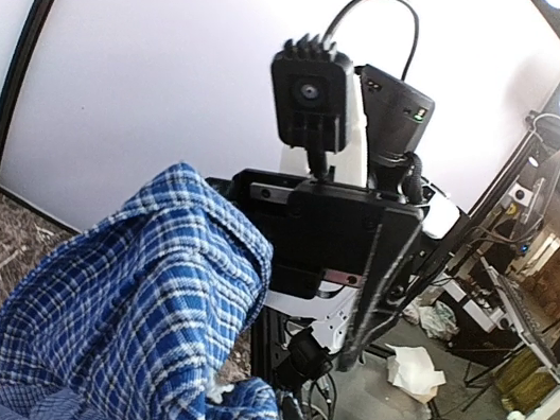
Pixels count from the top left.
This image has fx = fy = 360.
How far back from the lens is the surface at (x=130, y=16)?
Answer:
The camera is 0.546 metres from the surface at (x=130, y=16).
Is the separation between the surface at (x=503, y=344) and the camera under 6.8 metres? Return a boolean.
Answer:
True
What's the camera depth reading for the surface at (x=165, y=368)?
Answer:
Approximately 0.068 metres.
